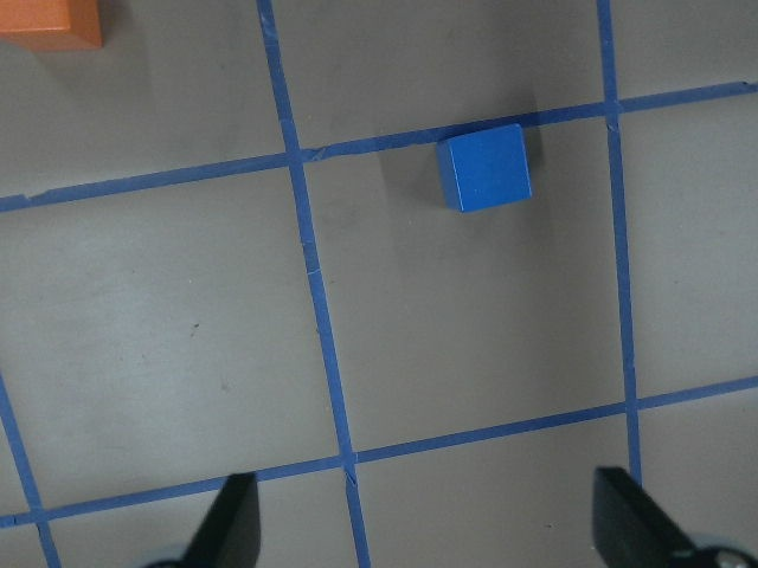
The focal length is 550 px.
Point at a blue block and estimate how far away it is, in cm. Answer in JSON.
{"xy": [482, 165], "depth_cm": 36.1}
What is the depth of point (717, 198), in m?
0.430
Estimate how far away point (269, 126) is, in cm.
39.2
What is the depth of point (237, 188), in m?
0.398
